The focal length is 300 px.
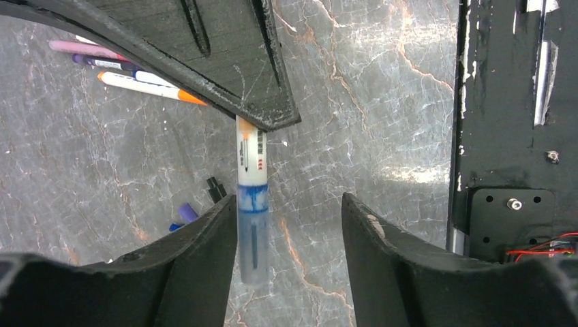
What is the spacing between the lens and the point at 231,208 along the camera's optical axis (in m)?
0.13

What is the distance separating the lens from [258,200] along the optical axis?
0.11m

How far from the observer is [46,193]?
1.143 ft

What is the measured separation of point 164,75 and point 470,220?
0.29m

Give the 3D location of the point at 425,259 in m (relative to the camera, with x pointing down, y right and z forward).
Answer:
(0.023, 0.031, 0.069)

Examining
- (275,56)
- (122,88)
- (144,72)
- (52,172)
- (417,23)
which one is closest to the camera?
(275,56)

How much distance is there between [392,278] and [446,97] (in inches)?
9.76

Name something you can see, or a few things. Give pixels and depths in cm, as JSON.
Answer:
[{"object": "table", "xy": [382, 102], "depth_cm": 28.1}, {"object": "purple cap", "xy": [189, 212], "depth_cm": 31.8}, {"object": "orange-tipped white pen", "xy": [146, 88], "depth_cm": 30.1}, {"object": "pink pen", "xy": [82, 48], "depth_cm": 30.5}, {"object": "black cap", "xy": [215, 189], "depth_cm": 30.7}]

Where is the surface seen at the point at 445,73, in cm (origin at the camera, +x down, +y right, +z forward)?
(-8.3, 14.0, 26.9)

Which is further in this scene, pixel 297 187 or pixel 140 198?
pixel 140 198

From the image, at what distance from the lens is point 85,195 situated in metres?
0.34

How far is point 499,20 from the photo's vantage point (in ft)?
0.84

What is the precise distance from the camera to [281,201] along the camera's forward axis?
309 millimetres

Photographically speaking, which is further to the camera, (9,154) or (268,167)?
(9,154)

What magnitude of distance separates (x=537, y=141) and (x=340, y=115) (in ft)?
0.58

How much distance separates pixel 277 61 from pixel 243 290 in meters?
0.29

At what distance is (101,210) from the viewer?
0.34 meters

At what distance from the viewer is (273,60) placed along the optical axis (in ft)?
0.32
